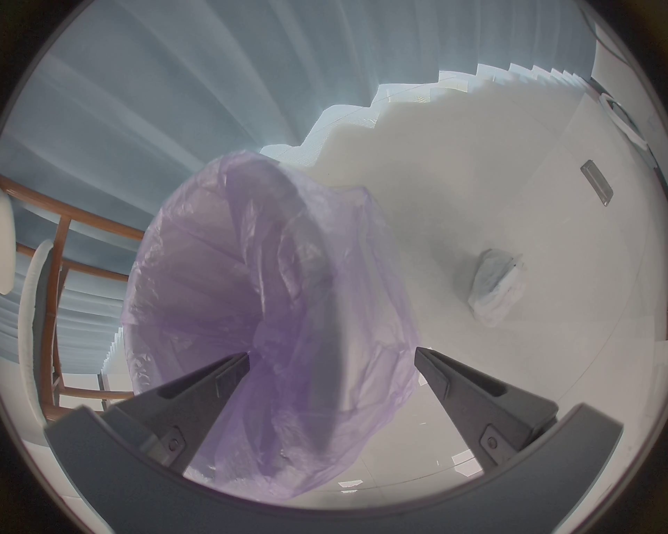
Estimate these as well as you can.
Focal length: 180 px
Prompt: From the camera's point of view, is the point at 265,143 or the point at 479,304 farther away? Answer in JSON.
Response: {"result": "point at 265,143"}

Prompt: Please determine how far apart the point at 265,143 and the point at 454,132 are. Measure in mm. Answer in JSON.
Response: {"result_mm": 478}

Prompt: What distance separates the point at 270,146 from the camera? Measure in mm. Answer in JSON.
Response: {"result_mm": 429}

Prompt: I want to know how far the point at 371,137 is from the camera. Measure in mm. Answer in JSON.
Response: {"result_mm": 360}

